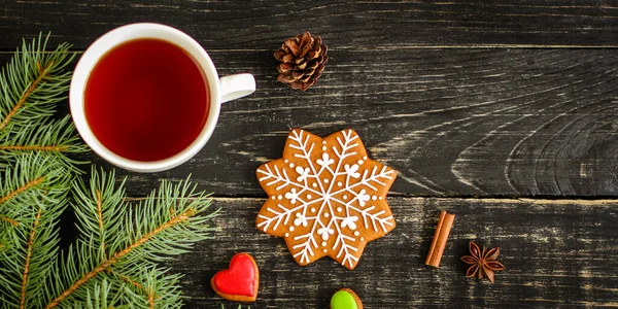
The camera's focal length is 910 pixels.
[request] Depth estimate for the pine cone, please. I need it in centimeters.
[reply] About 59.7 centimeters from the camera.
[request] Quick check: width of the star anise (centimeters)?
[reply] It measures about 2.8 centimeters.
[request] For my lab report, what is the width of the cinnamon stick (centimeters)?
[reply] Close to 0.9 centimeters.
